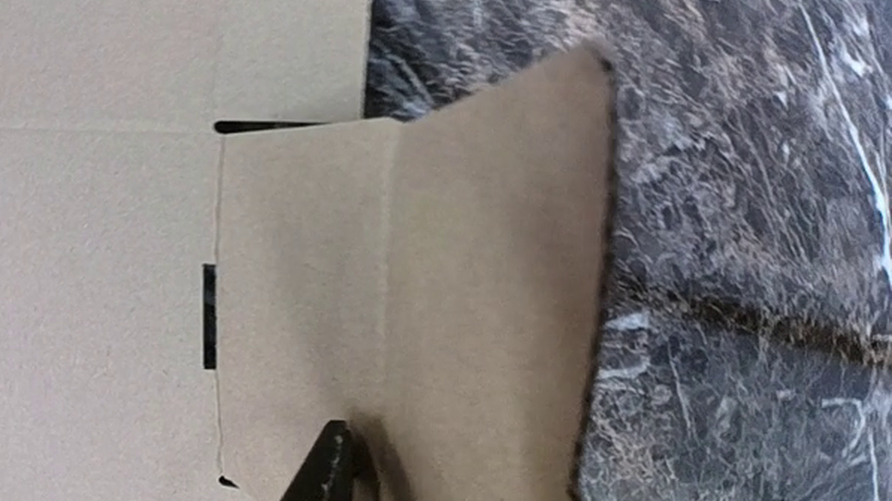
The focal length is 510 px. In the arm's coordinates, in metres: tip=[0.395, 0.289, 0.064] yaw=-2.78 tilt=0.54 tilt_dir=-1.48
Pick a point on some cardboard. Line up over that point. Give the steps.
Cardboard: pixel (90, 62)
Spot straight below the gripper: (401, 442)
Error right in the image ≈ -0.087 m
Error up in the image ≈ 0.092 m
Image right, in the arm's axes = (cos(yaw), sin(yaw)) = (cos(-2.78), sin(-2.78)) = (-0.935, -0.354)
Image up, in the arm's axes = (-sin(yaw), cos(yaw)) = (0.354, -0.935)
Move = error right × image right + error up × image up = -0.087 × (-0.935, -0.354) + 0.092 × (0.354, -0.935) = (0.114, -0.055) m
Target = tip + move = (0.395, 0.289) + (0.114, -0.055) = (0.509, 0.234) m
Distance to move = √(0.114² + (-0.055)²) = 0.127 m
Lined up before moving (within 0.02 m)? 0.127 ≥ 0.02, so no
